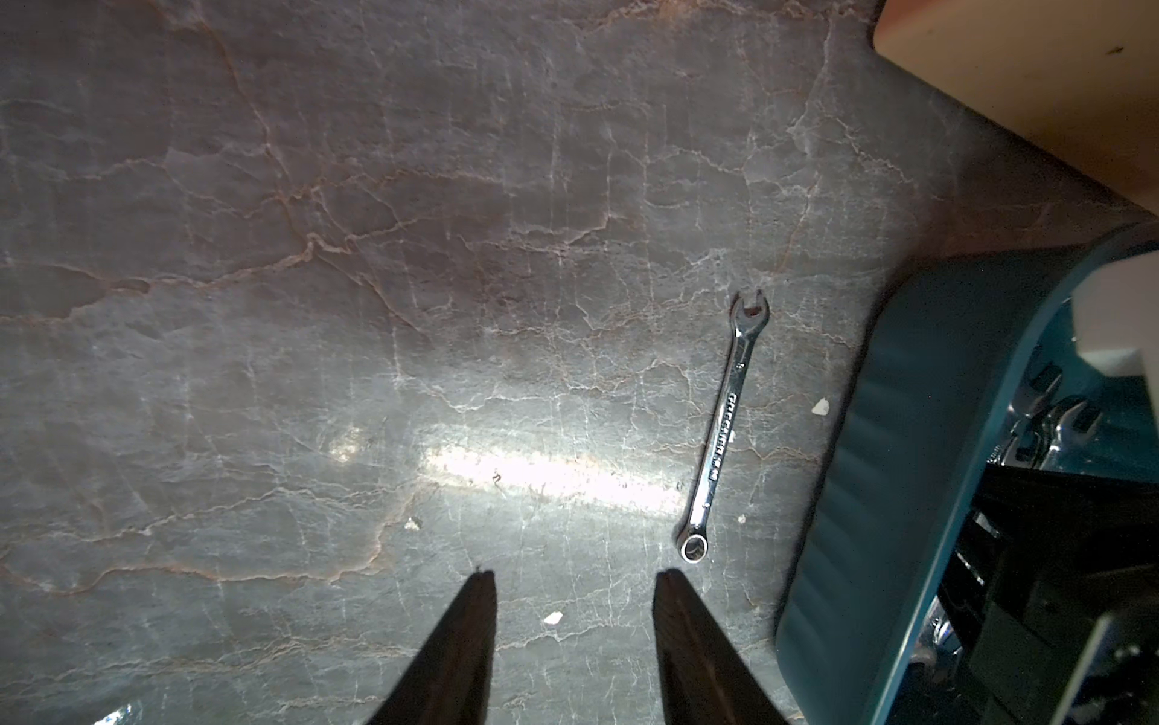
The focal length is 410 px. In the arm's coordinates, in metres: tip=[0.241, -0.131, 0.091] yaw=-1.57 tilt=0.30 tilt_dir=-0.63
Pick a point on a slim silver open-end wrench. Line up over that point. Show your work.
Slim silver open-end wrench: pixel (750, 318)
Where the gripper would land: (541, 440)
Error right in the image ≈ 0.091 m
Error up in the image ≈ 0.047 m
Image right, in the arm's axes = (cos(yaw), sin(yaw)) = (cos(-1.57), sin(-1.57)) = (0.001, -1.000)
Image up, in the arm's axes = (-sin(yaw), cos(yaw)) = (1.000, 0.001)
Move = error right * image right + error up * image up = 0.091 * (0.001, -1.000) + 0.047 * (1.000, 0.001) = (0.047, -0.091) m
Target = tip + move = (0.241, -0.131) + (0.047, -0.091) = (0.288, -0.222) m
Distance to move = sqrt(0.047^2 + (-0.091)^2) = 0.102 m
Lined up already (within 0.02 m)? 0.102 >= 0.02, so no
